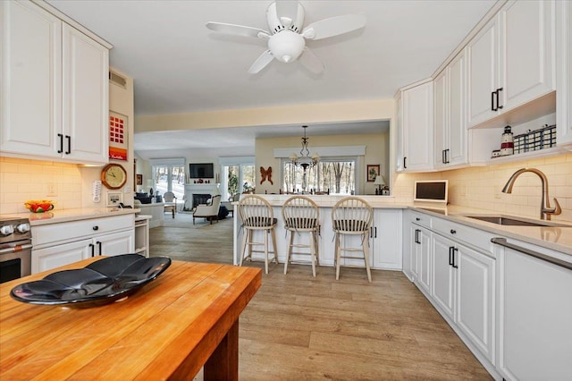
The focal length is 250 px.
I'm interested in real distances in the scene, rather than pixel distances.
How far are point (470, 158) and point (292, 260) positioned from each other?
2.47m

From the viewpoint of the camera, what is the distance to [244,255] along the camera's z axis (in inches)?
144

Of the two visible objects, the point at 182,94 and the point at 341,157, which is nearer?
the point at 182,94

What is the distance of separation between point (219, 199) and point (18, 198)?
579 centimetres

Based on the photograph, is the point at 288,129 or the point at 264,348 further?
the point at 288,129

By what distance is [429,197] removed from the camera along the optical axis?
10.1 feet

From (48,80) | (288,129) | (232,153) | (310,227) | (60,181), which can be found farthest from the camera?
(232,153)

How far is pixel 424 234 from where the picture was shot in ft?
8.05

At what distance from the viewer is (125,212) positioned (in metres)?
2.32

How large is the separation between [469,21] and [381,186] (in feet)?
15.9

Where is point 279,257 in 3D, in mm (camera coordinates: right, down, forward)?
(-99, 981, 3711)

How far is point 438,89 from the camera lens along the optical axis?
2.81 metres

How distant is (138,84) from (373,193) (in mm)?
5874

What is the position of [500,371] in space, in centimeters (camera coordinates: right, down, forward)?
(117, 98, 137)

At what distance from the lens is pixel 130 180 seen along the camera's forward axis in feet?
9.72

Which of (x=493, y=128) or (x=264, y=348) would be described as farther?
(x=493, y=128)

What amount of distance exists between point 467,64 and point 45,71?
344cm

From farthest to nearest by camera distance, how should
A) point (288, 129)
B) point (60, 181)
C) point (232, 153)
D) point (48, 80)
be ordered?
point (232, 153) > point (288, 129) > point (60, 181) > point (48, 80)

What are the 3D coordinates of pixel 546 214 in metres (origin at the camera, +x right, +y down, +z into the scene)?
(1.77, 0.16, 1.71)

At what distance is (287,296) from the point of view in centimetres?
256

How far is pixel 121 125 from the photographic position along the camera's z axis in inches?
113

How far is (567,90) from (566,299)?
104 cm

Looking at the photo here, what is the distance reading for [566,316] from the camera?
1007 millimetres
